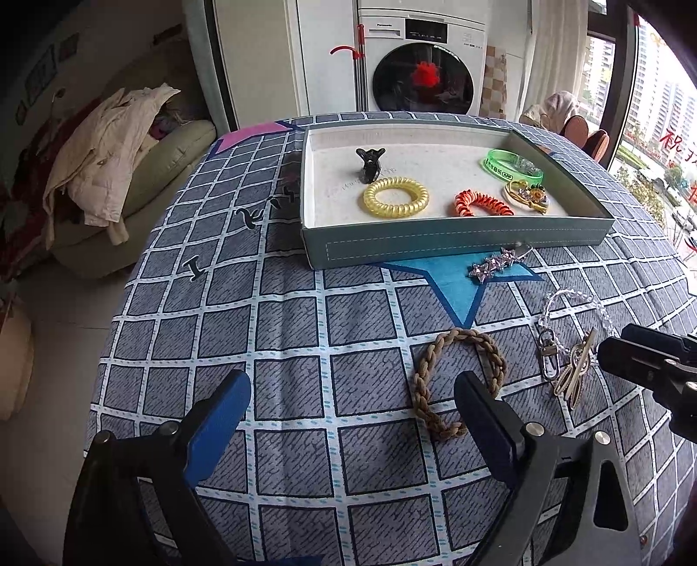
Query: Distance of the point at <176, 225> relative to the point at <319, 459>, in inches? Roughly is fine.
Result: Around 10 in
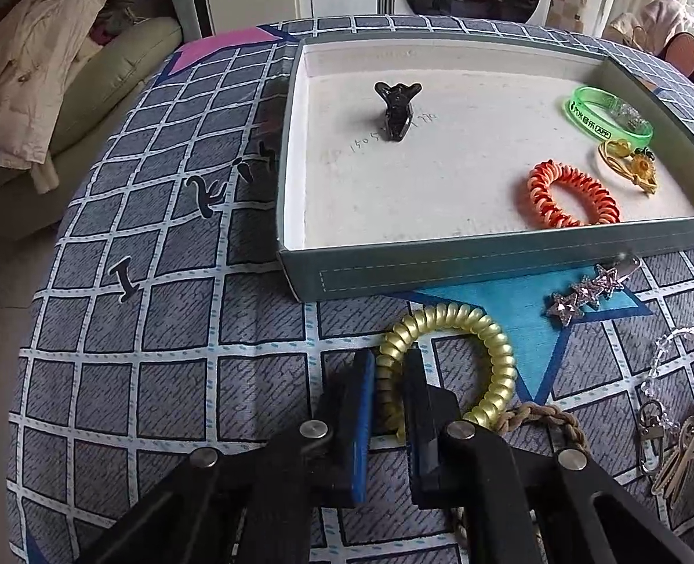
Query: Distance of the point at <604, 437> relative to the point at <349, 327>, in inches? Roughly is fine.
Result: Around 4 in
